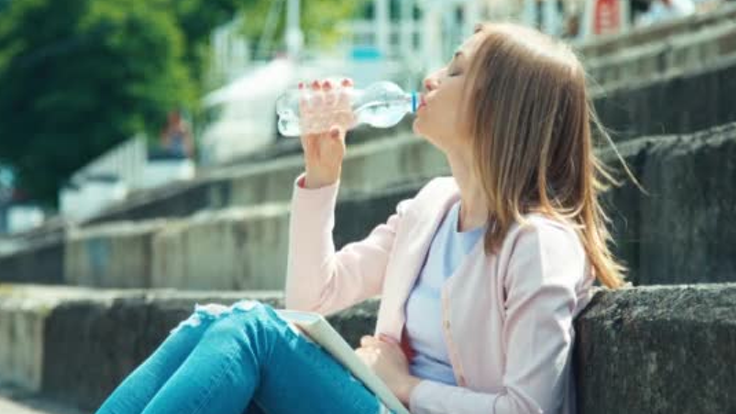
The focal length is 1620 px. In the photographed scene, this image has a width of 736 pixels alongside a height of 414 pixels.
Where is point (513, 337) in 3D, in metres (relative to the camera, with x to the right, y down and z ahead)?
(0.30, 0.27, 3.39)

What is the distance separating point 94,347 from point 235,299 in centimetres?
159

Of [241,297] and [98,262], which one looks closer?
[241,297]

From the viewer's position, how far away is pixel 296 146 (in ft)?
48.1

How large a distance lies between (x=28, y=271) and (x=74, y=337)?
269 inches

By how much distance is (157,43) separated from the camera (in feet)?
141

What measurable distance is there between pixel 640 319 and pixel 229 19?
50.0 meters

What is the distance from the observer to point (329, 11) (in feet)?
206

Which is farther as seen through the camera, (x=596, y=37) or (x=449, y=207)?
(x=596, y=37)

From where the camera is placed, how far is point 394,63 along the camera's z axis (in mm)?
25930

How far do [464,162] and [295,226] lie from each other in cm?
54

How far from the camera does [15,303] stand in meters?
8.91

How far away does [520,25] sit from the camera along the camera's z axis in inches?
150

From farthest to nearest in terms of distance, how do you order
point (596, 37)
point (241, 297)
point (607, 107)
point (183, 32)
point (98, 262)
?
point (183, 32) → point (596, 37) → point (98, 262) → point (607, 107) → point (241, 297)

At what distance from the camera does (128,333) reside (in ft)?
21.4

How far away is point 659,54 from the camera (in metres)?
8.72

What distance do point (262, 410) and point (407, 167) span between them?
544cm

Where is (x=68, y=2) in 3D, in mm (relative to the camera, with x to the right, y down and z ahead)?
(-8018, -5480, 43521)

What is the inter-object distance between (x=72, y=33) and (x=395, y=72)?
22.3 meters

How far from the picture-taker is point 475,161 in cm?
372

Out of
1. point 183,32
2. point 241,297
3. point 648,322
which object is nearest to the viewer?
point 648,322

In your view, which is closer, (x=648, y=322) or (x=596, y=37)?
(x=648, y=322)

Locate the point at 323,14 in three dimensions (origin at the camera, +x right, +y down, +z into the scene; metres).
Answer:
(-1.69, -7.41, 62.48)
